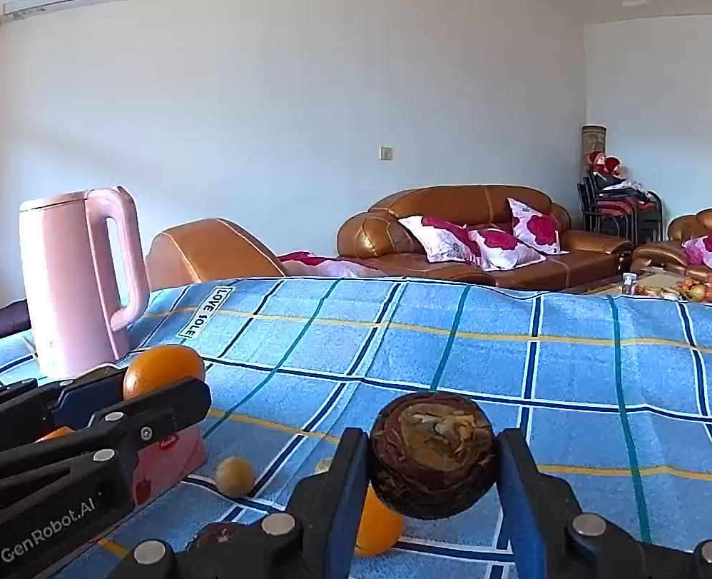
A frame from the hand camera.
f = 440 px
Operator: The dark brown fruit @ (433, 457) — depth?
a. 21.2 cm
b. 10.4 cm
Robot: b.
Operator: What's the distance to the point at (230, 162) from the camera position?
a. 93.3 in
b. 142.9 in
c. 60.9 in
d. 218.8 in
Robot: a.
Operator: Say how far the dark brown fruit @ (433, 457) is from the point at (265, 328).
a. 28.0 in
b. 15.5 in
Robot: b.
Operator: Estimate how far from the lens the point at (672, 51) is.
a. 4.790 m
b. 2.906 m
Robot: b.
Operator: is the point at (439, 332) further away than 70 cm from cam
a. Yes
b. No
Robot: b.
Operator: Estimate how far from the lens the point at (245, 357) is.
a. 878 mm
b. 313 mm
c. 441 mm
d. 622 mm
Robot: c.
